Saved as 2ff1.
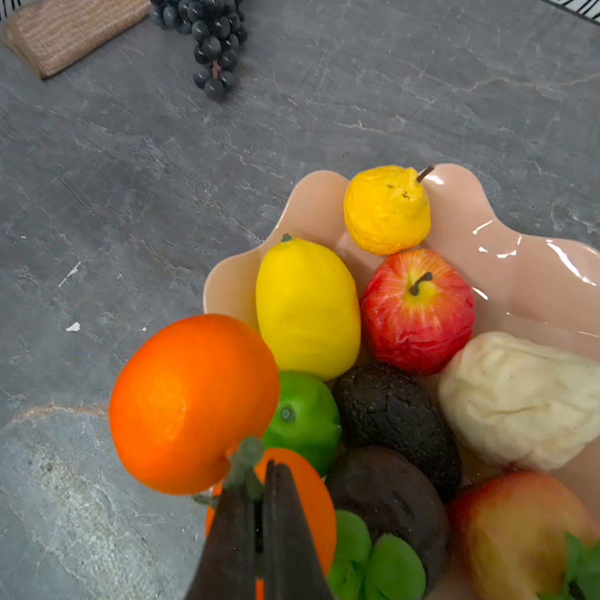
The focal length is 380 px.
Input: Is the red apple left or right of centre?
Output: Right
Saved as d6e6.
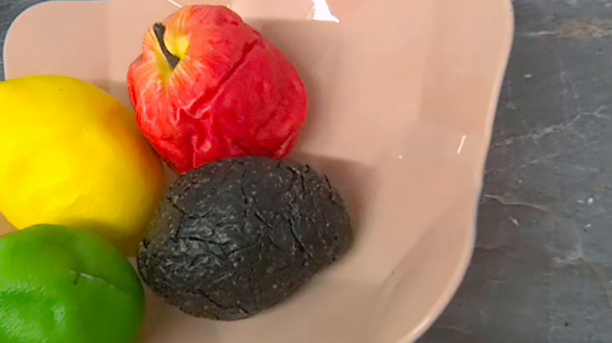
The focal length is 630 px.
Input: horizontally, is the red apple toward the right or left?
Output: Left
